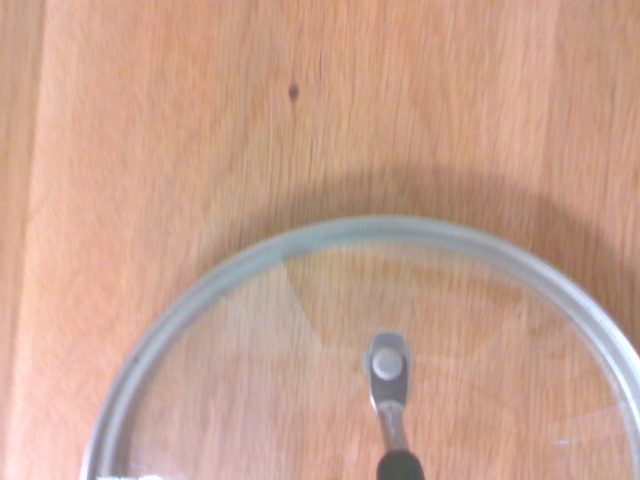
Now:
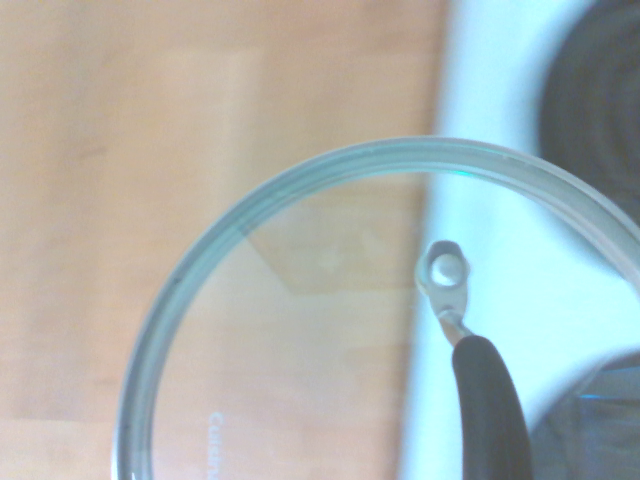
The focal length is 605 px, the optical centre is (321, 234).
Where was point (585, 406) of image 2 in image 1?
out of view
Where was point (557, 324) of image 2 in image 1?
out of view
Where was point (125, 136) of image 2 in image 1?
[390, 43]
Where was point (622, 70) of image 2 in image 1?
out of view
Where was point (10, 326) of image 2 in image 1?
[173, 371]
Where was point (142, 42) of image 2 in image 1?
out of view
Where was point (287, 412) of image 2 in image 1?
out of view
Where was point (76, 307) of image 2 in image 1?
[289, 345]
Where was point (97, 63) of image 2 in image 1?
out of view
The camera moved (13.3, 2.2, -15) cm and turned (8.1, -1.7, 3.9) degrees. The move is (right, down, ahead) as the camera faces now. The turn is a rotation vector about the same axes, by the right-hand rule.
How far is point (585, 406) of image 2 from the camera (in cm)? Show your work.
Same point in image 1: out of view, so can't triangulate
Estimated depth ≈ 32.6 cm
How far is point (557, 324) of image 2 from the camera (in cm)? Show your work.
Same point in image 1: out of view, so can't triangulate
Estimated depth ≈ 33.0 cm
